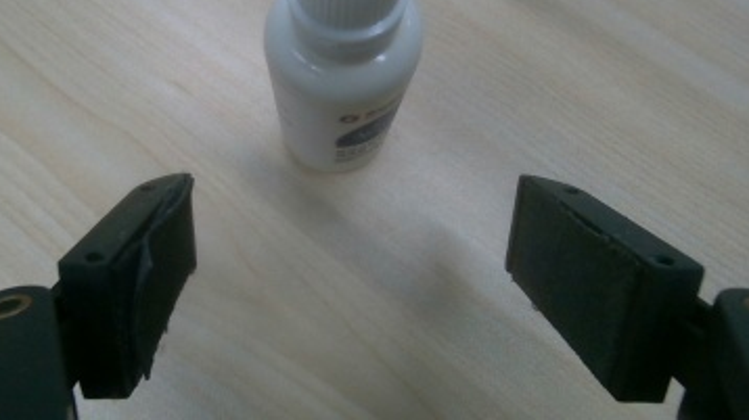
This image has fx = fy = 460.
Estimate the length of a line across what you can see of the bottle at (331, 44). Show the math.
Real span ~ 2.9 cm
Endpoints: (264, 44), (421, 44)
Span in pixels = 421 - 264 = 157 px
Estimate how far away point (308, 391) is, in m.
0.116
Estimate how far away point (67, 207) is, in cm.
12.9
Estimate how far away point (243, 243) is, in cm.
12.6
